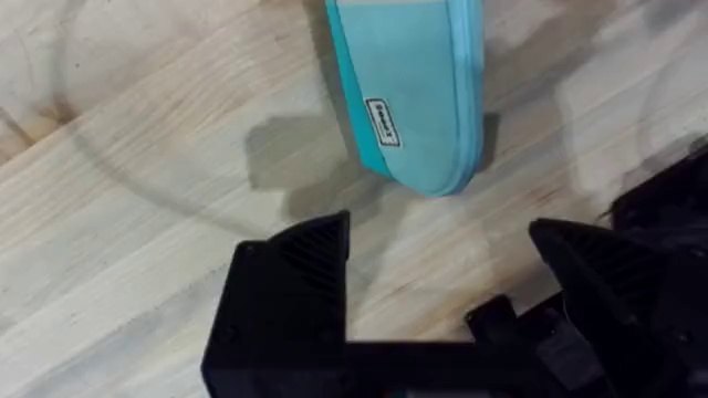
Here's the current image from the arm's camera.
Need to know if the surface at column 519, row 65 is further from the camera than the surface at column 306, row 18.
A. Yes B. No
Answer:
A
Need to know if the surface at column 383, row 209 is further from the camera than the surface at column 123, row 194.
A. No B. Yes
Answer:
B
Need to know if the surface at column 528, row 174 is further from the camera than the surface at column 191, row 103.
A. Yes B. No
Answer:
A
